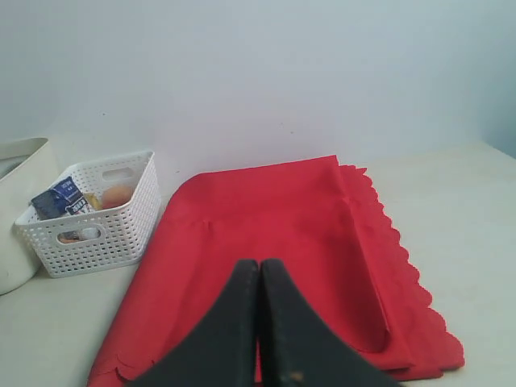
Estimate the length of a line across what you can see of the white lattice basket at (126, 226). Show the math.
Actual size ≈ 20.7 cm
Opposite edges: (19, 229), (159, 204)
Apparent size = sqrt((159 - 19)^2 + (229 - 204)^2) = 142 px
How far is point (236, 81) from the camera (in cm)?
64.4
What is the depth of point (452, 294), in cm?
39.8
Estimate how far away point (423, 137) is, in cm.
70.0
